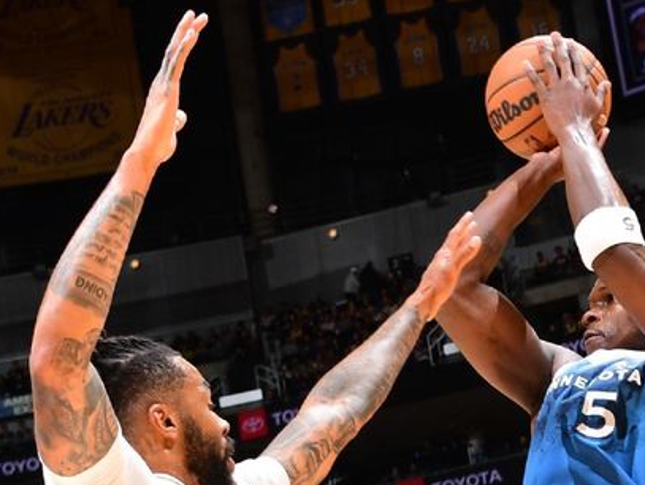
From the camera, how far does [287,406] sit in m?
33.0

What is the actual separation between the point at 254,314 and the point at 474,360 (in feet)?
111

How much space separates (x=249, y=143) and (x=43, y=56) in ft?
17.3

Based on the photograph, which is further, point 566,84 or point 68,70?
point 68,70

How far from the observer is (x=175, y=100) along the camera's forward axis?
3878 mm

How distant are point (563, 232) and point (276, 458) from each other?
33199mm

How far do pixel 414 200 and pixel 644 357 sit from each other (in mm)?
34385

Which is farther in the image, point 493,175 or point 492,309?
point 493,175

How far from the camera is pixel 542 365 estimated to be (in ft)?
16.7

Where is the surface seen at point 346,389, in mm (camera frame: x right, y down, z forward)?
(73, 451, 5011)

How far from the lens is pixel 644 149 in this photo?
37.9 meters

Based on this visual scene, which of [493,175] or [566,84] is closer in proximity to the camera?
[566,84]

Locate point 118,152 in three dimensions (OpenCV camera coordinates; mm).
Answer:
(-4688, -2053, 38006)

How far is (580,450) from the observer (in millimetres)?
4472

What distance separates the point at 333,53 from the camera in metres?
37.9

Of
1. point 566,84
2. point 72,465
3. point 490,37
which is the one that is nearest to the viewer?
point 72,465

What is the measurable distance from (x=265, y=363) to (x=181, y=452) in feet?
106

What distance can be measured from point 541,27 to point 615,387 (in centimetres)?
3308

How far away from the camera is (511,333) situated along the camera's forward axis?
503 centimetres

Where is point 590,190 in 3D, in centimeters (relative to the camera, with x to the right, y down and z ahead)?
(75, -14, 452)

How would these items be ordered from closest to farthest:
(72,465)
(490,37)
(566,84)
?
(72,465) → (566,84) → (490,37)

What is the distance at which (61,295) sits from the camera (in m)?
3.62

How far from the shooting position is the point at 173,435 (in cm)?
411
